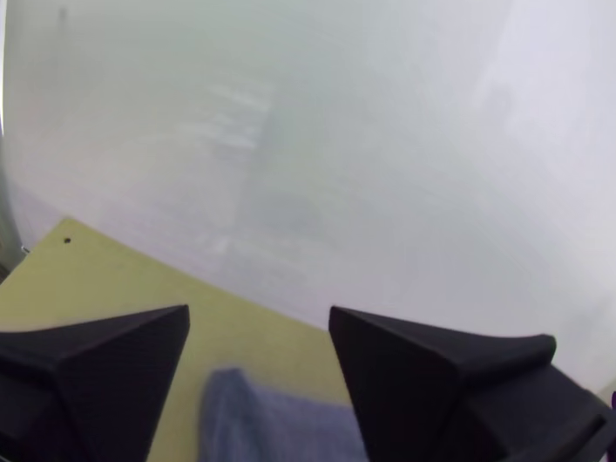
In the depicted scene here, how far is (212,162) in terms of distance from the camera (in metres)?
0.319

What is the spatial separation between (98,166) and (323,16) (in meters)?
0.349

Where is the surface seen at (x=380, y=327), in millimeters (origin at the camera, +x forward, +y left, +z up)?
(75, -20, -25)

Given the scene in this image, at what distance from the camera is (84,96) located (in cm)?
27.9

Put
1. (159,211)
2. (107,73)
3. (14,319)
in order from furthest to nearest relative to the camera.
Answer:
(159,211), (107,73), (14,319)

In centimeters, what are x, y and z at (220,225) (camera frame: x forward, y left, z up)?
(36.8, 10.9, 0.7)

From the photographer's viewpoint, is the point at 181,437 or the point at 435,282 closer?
the point at 181,437

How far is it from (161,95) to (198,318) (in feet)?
0.780

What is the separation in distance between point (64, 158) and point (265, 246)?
345 mm

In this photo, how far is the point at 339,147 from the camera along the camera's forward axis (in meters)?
0.290

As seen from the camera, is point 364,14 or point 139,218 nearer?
point 364,14

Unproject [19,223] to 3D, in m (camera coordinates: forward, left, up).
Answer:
(0.467, 0.675, 0.023)

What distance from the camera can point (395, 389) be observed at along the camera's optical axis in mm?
64

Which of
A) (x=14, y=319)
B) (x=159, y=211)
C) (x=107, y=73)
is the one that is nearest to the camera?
(x=14, y=319)

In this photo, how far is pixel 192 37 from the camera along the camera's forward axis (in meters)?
0.236

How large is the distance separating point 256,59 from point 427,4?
171mm

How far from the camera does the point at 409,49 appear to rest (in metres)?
0.224

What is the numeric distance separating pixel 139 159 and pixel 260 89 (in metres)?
0.183

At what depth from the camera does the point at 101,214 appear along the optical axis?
390 mm

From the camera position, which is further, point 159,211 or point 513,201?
point 159,211

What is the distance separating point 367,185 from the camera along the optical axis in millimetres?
310

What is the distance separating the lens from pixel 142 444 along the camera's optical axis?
58 millimetres

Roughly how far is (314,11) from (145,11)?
6.92 inches
